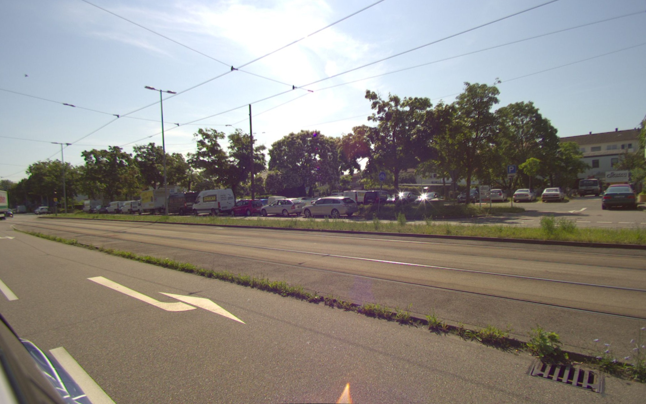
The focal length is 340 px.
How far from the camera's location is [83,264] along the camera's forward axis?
30.2 feet

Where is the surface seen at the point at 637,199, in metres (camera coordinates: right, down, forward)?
(18.73, -0.10, 19.70)

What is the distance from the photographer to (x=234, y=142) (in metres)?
37.6

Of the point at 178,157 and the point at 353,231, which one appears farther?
the point at 178,157

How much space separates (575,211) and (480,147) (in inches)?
299

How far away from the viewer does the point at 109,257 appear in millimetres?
10309

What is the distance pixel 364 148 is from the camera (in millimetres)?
25771

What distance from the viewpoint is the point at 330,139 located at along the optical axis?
63800 mm

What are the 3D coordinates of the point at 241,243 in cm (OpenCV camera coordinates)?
(-272, 147, 1187)

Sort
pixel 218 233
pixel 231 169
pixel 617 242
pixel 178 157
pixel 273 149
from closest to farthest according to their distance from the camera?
pixel 617 242, pixel 218 233, pixel 231 169, pixel 178 157, pixel 273 149

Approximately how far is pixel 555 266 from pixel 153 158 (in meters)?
52.5

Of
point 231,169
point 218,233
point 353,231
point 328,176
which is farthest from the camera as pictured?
point 328,176

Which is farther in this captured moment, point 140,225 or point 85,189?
point 85,189

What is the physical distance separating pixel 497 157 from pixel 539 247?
19924mm

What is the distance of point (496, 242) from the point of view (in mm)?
9512

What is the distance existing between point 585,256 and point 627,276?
202 centimetres

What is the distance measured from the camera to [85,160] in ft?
207

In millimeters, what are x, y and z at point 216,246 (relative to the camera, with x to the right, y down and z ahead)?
(-3500, 1524, 11612)

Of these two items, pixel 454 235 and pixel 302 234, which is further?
pixel 302 234

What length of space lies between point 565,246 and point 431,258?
361 cm

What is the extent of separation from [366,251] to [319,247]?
5.67ft

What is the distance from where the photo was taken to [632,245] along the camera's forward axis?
7777 mm

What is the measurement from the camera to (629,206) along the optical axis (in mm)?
20247
